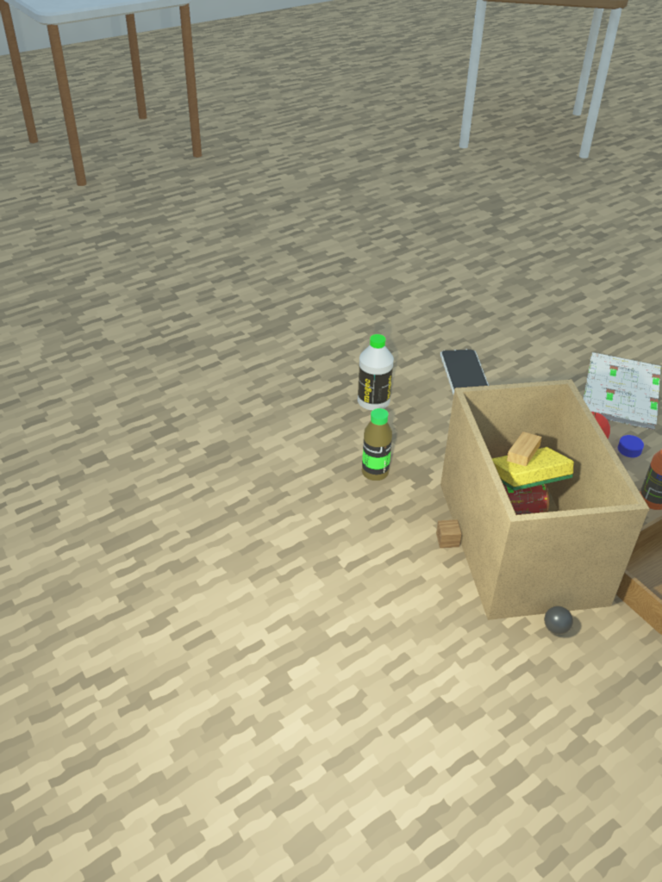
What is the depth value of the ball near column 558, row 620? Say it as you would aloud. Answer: one hundred twenty-four centimetres
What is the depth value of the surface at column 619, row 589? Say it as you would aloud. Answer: one hundred thirty-one centimetres
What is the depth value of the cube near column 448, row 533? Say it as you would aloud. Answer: one hundred thirty-seven centimetres
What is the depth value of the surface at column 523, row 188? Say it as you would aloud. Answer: two hundred forty-six centimetres
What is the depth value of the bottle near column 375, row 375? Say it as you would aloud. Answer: one hundred sixty centimetres
